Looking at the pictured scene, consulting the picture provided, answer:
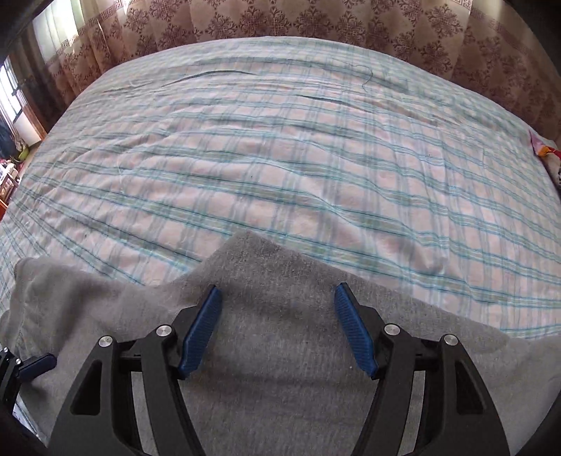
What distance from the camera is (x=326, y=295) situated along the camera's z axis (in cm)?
11.9

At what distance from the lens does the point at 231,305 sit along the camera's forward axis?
0.118 metres

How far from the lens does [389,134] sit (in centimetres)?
20.2

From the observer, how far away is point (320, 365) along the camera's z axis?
0.329 feet

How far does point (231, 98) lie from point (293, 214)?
0.202 metres

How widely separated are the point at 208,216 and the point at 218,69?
0.312 m

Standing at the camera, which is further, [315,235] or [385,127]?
[385,127]

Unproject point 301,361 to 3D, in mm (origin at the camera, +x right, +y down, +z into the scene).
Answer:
(12, 70, 102)

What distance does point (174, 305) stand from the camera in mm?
118

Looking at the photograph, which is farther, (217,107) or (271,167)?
(217,107)

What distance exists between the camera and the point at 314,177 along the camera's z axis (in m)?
0.174

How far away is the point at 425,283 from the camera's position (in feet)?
0.428

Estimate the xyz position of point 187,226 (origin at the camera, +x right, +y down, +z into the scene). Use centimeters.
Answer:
(-7.2, -0.4, 16.2)

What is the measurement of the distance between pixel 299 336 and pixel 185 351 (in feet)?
0.214

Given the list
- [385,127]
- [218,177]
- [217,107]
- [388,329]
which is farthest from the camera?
[217,107]

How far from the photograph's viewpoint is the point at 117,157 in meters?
0.212

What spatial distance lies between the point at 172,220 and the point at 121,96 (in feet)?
1.317

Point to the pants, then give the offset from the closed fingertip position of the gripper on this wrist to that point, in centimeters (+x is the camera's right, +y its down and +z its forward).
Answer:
(266, 350), offset (-0.8, 2.8, -2.4)

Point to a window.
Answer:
(13, 98)
